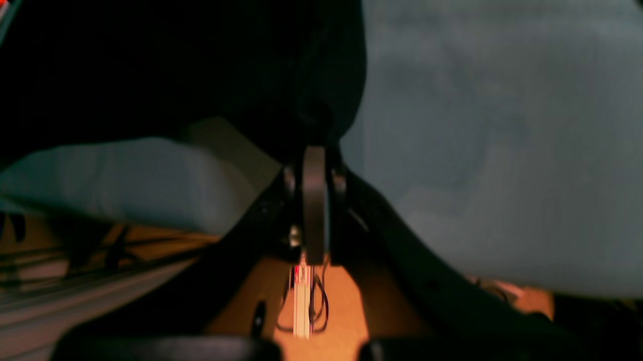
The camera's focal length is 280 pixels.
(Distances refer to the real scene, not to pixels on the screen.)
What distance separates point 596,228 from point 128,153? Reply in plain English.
I get 36.8 cm.

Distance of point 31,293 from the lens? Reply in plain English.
25.4 cm or so.

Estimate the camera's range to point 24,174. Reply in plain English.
Roughly 31.6 cm.

